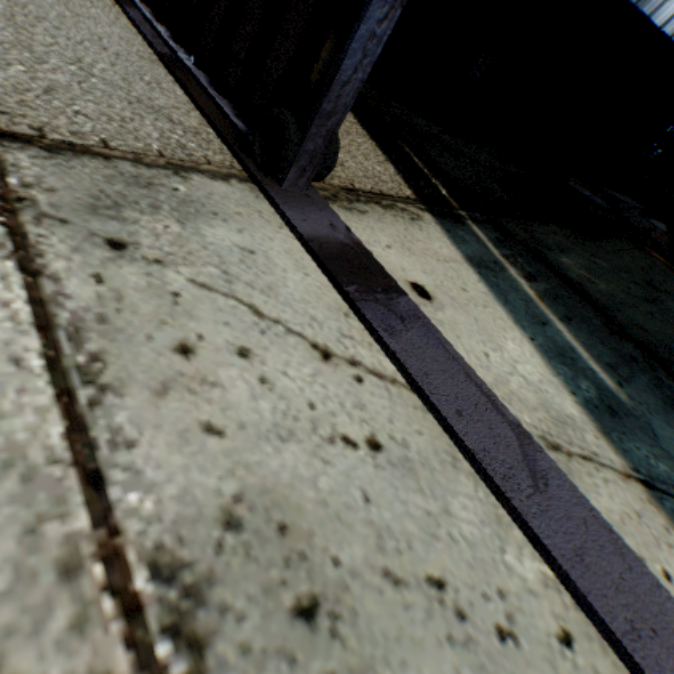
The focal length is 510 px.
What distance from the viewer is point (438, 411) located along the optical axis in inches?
91.9

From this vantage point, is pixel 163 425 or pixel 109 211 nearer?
pixel 163 425

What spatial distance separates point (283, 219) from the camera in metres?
2.99

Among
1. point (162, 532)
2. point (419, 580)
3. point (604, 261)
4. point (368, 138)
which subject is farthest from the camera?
point (604, 261)

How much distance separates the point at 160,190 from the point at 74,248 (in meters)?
0.76

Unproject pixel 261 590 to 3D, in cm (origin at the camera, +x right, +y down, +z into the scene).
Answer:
(-21, 68, 141)

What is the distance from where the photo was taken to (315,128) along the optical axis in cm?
297

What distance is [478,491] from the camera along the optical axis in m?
2.16

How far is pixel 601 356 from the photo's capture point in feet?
12.7

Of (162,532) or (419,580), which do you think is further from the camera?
(419,580)

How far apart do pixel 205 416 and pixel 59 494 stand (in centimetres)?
52

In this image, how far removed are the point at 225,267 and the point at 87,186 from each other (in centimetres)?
77

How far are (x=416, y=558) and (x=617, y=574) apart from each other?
0.91 metres

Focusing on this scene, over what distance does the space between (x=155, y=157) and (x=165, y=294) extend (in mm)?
1212

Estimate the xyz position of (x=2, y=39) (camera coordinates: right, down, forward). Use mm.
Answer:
(-2132, -1899, 2917)

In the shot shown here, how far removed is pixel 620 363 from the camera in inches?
156

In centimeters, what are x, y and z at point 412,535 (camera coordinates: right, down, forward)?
(24, 66, 182)

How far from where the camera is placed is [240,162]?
3.26m

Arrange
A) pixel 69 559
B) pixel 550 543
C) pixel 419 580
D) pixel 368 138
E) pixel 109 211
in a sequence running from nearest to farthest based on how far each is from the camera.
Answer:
pixel 69 559 < pixel 419 580 < pixel 550 543 < pixel 109 211 < pixel 368 138

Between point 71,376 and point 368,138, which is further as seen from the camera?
point 368,138

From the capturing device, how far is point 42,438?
1365mm

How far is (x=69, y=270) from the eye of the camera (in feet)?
6.06

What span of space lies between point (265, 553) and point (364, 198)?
3.00 m
